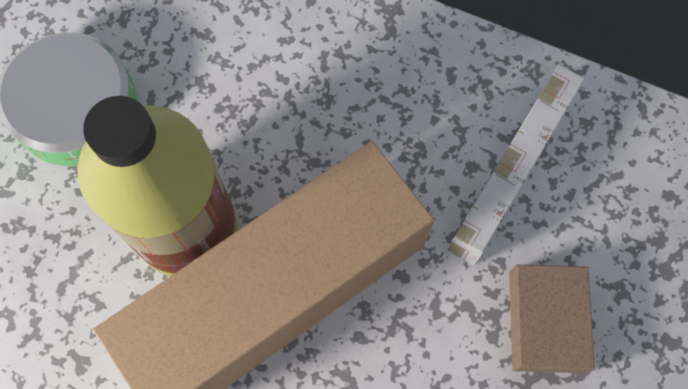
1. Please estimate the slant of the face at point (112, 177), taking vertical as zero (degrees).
31
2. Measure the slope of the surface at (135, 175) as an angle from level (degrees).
60
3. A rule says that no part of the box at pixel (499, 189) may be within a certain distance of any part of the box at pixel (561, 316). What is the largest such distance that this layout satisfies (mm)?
21
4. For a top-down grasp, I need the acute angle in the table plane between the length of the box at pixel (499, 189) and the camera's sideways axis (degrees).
58
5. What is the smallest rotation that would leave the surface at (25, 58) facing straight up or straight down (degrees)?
0
